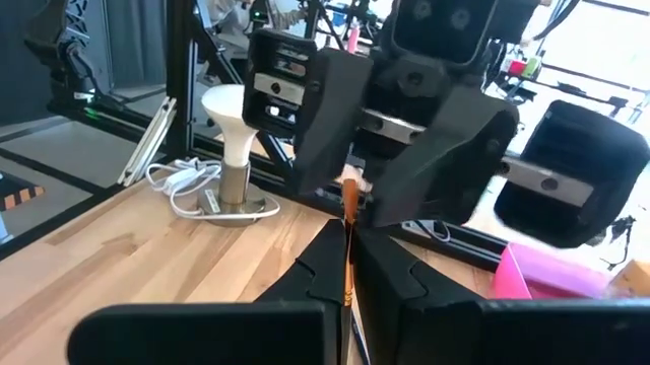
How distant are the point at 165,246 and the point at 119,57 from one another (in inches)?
116.61

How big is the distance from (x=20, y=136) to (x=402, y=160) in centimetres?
272.4

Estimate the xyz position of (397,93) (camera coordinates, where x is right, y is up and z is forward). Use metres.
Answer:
(0.037, 0.042, 0.163)

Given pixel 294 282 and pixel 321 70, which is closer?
pixel 294 282

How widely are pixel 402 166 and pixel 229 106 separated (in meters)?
0.327

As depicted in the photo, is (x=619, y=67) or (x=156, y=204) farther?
(x=619, y=67)

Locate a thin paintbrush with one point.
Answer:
(349, 238)

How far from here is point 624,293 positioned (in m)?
0.347

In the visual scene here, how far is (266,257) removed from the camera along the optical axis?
0.424 metres

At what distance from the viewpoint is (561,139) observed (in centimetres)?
13.8

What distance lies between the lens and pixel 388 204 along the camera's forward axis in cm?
9.3

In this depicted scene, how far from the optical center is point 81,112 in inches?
24.26

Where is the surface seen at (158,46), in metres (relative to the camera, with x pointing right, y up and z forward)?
(-1.509, 1.227, 3.012)

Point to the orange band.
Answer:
(348,193)

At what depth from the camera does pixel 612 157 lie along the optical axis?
13.0cm

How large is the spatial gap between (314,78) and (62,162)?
7.560 ft

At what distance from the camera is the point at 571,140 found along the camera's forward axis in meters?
0.136

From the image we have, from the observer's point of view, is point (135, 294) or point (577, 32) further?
point (577, 32)

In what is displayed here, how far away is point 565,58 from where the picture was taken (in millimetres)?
3329
